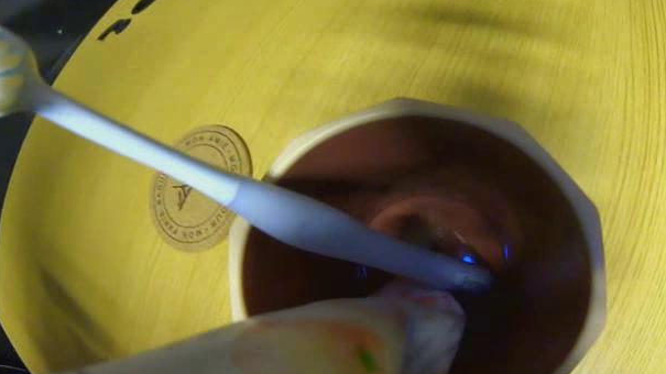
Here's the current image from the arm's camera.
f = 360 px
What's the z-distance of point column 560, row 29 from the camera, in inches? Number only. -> 6.6
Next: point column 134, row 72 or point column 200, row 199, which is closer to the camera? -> point column 200, row 199
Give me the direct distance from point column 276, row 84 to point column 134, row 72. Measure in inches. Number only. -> 7.8
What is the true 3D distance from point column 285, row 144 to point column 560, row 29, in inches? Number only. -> 7.5
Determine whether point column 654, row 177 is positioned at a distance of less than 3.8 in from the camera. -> No
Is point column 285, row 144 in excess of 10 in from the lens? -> No
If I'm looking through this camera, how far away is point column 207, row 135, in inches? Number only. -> 9.1
